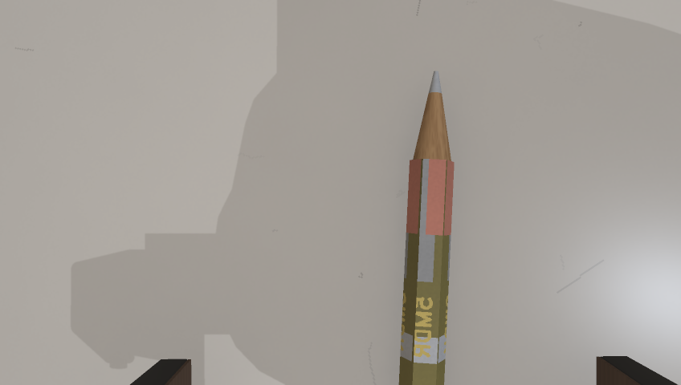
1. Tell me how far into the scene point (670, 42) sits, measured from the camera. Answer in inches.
approximately 5in
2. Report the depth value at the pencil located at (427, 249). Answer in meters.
approximately 0.12m
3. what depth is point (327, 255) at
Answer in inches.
approximately 5in
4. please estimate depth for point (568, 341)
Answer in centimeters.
approximately 13cm
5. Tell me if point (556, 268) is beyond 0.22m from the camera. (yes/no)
no
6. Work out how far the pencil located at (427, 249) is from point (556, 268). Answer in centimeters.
approximately 4cm
